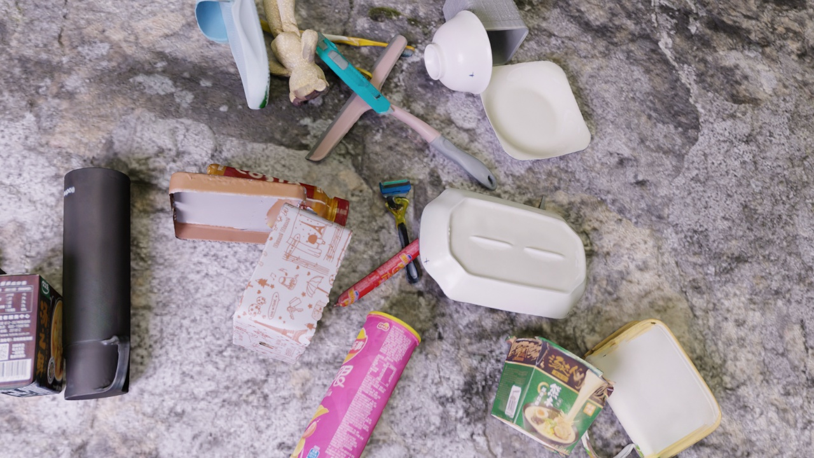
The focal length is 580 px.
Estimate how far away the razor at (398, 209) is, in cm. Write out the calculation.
Edge pixels: (397, 179), (411, 284)
Real span across the line of sight ≈ 14.0 cm
Apparent span = sqrt((411 - 397)^2 + (284 - 179)^2) = 106 px
Distance from the camera = focal length * real span / apparent span = 580 * 14.0 / 106 = 76.6 cm
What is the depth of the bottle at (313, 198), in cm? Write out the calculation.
Edge pixels: (212, 163), (348, 215)
Real span across the line of sight ≈ 17.9 cm
Apparent span = sqrt((348 - 212)^2 + (215 - 163)^2) = 146 px
Distance from the camera = focal length * real span / apparent span = 580 * 17.9 / 146 = 71.1 cm
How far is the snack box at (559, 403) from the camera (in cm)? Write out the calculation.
Edge pixels: (507, 340), (607, 397)
Real span across the line of sight ≈ 14.1 cm
Apparent span = sqrt((607 - 507)^2 + (397 - 340)^2) = 115 px
Distance from the camera = focal length * real span / apparent span = 580 * 14.1 / 115 = 71.1 cm
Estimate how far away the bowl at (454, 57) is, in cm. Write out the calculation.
Edge pixels: (463, 10), (463, 92)
Real span across the line of sight ≈ 11.7 cm
Apparent span = 92 - 10 = 82 px
Distance from the camera = focal length * real span / apparent span = 580 * 11.7 / 82 = 82.8 cm
